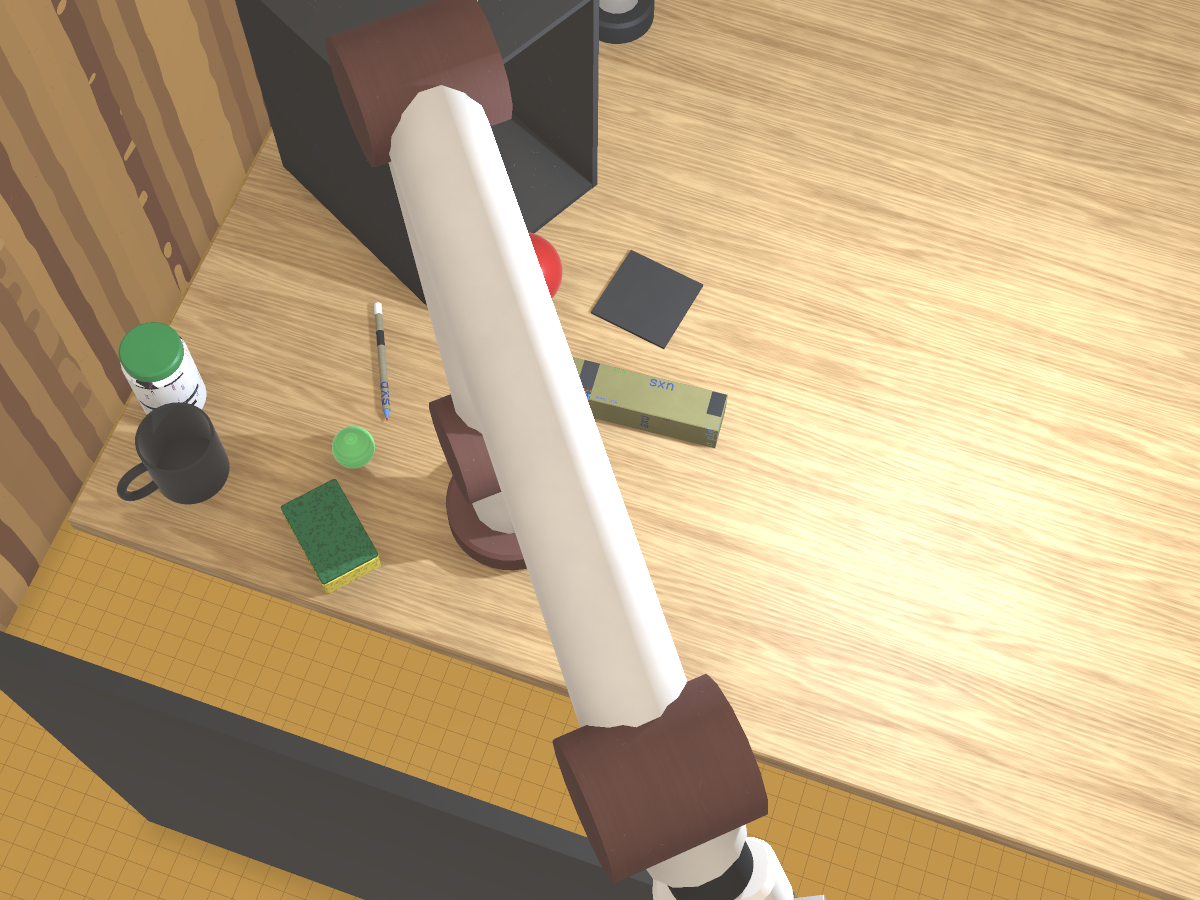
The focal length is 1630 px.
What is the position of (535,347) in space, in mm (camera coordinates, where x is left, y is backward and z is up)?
(43, -1095, 69)

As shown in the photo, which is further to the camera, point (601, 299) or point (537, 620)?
point (601, 299)

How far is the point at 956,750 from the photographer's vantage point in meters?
1.555

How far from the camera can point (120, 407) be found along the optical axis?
2.457 m

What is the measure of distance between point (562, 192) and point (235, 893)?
3.417 ft

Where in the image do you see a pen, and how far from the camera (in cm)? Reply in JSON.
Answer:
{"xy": [382, 359], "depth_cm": 171.9}

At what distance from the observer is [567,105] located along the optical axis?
173.1cm

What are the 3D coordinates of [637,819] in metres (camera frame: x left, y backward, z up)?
(-0.023, -0.995, -0.225)

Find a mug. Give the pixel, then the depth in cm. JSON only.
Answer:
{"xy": [177, 449], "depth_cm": 167.8}

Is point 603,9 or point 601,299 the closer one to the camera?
point 601,299

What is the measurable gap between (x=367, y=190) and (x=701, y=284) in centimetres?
37.3

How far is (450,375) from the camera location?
139.4 cm

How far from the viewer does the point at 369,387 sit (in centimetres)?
171.4

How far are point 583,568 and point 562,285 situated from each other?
763 millimetres

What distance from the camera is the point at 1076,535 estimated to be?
164.9 cm

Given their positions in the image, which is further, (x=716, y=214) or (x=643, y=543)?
(x=716, y=214)

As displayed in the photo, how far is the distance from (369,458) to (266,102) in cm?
39.8

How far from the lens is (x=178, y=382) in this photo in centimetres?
162.2

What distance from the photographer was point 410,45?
3.756 ft
